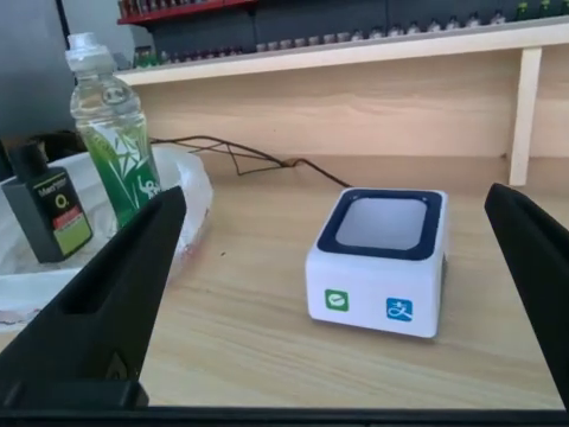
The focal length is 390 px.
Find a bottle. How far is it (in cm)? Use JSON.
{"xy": [104, 104], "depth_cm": 38.4}
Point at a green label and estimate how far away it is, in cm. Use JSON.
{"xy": [115, 141], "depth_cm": 40.1}
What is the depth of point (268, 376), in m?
0.28
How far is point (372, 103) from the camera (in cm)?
61.3
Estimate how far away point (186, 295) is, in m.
0.37
